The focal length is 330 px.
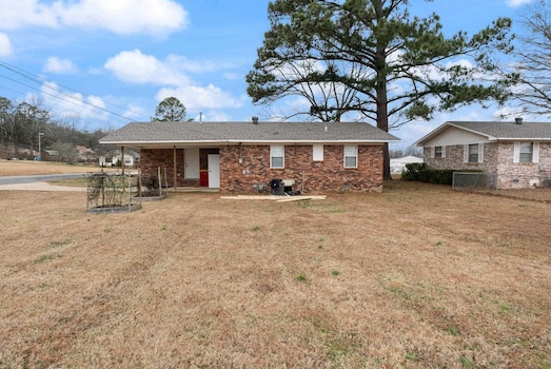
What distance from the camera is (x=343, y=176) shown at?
1570cm

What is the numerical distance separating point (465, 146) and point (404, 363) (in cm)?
2013

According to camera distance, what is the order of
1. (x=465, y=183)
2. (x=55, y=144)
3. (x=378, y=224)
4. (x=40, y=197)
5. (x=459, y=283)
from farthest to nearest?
(x=55, y=144) → (x=465, y=183) → (x=40, y=197) → (x=378, y=224) → (x=459, y=283)

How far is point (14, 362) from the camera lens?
2518mm

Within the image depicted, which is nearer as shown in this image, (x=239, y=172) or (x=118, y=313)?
(x=118, y=313)

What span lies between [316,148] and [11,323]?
1353 cm

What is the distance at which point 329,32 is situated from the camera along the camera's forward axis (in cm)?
1642

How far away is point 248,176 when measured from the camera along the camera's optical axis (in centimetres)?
1527

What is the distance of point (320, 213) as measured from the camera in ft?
32.5

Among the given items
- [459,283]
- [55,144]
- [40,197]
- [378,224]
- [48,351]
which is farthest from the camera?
[55,144]

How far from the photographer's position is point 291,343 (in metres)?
2.90

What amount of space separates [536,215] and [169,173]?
15105 mm

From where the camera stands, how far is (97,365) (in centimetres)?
251

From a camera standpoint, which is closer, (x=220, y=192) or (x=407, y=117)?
(x=220, y=192)

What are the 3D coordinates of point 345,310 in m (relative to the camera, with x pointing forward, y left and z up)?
(3.56, -0.74, -1.35)

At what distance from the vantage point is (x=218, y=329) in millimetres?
3107

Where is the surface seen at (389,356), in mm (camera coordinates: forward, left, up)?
(2765, -932, -1419)

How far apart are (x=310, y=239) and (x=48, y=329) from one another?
4.64m

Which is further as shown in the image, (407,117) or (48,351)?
(407,117)

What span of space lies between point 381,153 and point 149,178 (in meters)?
10.8

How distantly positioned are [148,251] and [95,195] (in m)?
5.48

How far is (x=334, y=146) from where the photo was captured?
15.6 metres

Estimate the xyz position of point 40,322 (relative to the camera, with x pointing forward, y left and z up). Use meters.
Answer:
(3.14, 2.34, -1.37)
